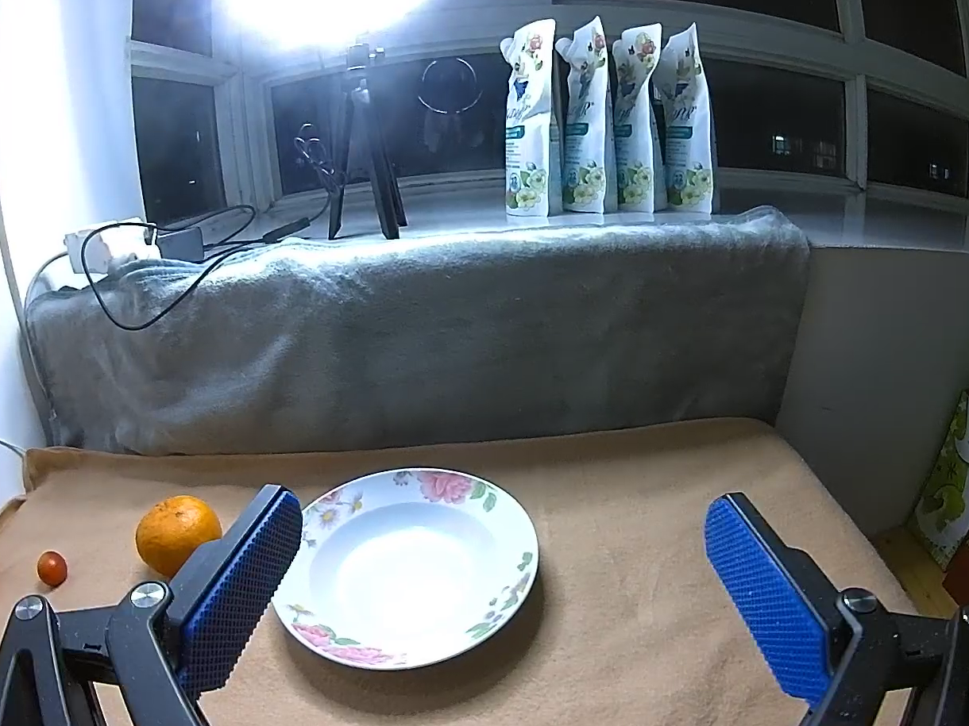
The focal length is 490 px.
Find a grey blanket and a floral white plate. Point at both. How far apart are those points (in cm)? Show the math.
Grey blanket: pixel (308, 345), depth ≈ 37.4 cm
Floral white plate: pixel (410, 567), depth ≈ 31.5 cm
Gap in the image plane ≈ 18.1 cm
Depth gap = 37.4 - 31.5 = 5.9 cm
Total distance = √(gap in the image plane² + depth gap²) = √(18.1² + 5.9²) = 19.0 cm
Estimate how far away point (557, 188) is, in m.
0.52
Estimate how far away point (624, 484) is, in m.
0.38
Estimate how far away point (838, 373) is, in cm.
41.5
